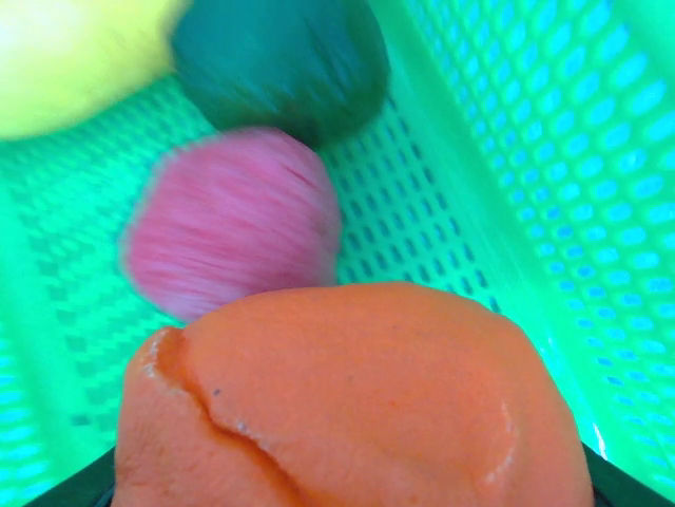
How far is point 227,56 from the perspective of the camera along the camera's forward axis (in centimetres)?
12.5

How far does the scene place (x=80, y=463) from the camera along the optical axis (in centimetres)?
16.6

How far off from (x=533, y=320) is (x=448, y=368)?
115 millimetres

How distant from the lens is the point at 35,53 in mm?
139

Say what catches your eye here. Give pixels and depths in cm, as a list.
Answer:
- orange fruit (359, 400): 5.9 cm

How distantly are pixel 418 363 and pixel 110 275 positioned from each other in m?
0.157

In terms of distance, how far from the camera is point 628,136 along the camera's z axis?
9.9 centimetres

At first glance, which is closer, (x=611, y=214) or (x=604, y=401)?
(x=611, y=214)

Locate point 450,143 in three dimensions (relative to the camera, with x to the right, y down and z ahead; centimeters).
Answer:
(4.4, -4.5, 16.6)

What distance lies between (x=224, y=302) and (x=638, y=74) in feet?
0.368

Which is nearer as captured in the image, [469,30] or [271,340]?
[271,340]

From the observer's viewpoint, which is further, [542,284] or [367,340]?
[542,284]

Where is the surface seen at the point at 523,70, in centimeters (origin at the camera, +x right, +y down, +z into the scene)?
(5.4, -5.4, 12.1)

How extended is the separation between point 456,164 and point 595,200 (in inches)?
2.34

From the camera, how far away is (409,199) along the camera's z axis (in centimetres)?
16.8

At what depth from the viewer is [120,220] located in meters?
0.175

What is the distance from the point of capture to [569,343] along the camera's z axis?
0.507 ft

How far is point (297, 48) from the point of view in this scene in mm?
123
